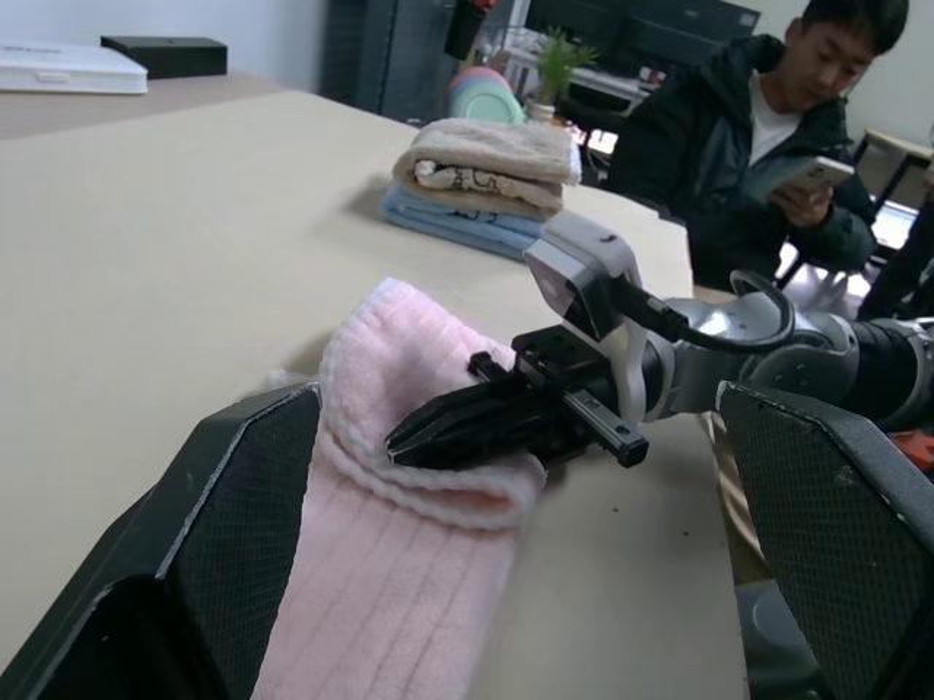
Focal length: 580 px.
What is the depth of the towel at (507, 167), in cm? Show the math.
True span ≈ 15.1 cm
Edge pixels: (404, 154), (579, 177)
Span in the image = √((579 − 404)² + (177 − 154)²) = 177 px
Distance = focal length × true span ÷ span in the image = 580 × 15.1 ÷ 177 = 49.5 cm
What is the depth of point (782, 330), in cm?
28.6
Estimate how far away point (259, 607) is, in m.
0.074
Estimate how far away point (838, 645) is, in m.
0.070
